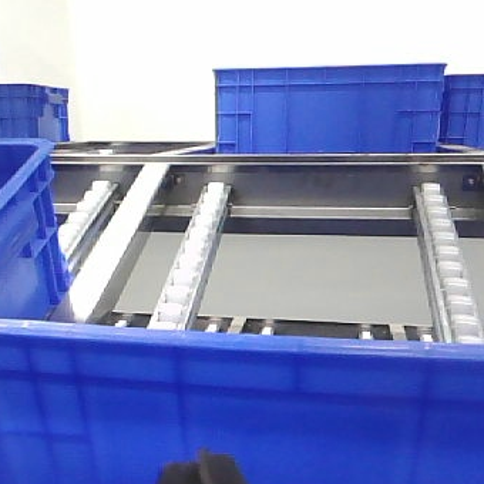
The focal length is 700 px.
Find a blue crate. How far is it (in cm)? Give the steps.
Position in the image: (380, 108)
Opposite edges: (217, 110), (440, 108)
Apparent size = √((440 - 217)² + (110 - 108)²) = 223 px
True size ≈ 42.8 cm
Distance = focal length · true size / apparent size = 700 · 42.8 / 223 = 134.3 cm
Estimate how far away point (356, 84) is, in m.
1.357
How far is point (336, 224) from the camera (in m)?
1.039
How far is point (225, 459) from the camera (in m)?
0.116
